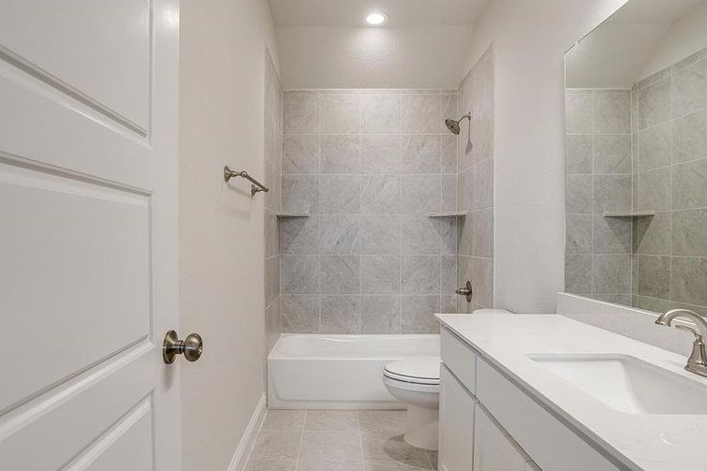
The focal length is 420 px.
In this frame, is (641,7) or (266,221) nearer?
(641,7)

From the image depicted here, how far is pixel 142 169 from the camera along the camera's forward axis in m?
0.71

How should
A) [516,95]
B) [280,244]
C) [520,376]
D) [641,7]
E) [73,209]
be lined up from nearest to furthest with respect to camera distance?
[73,209] < [520,376] < [641,7] < [516,95] < [280,244]

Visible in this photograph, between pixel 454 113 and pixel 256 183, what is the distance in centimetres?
208

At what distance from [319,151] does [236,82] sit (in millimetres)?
1477

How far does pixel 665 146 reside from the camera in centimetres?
132

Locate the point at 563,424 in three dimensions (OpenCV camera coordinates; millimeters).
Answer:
(420, 380, 831)

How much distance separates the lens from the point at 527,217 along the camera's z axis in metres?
2.18

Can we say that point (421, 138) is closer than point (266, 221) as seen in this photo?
No

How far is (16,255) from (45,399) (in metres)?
0.17

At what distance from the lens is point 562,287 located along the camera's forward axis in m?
1.87

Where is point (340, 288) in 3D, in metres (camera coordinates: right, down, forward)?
(-0.11, 0.44, 3.38)

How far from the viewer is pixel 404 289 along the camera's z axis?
11.2 ft

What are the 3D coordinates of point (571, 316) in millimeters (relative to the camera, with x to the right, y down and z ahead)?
(921, 345, 1763)

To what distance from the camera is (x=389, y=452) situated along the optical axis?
2195mm

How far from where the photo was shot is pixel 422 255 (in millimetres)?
3406

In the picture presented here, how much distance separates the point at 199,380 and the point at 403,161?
97.1 inches

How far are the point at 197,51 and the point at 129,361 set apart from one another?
1.10 meters

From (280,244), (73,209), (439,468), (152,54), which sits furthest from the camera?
(280,244)

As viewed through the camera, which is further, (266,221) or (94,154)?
(266,221)

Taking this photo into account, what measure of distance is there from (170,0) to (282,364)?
2326 mm

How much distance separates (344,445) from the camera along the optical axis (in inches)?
89.7

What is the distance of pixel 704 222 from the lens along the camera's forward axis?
1.18 m
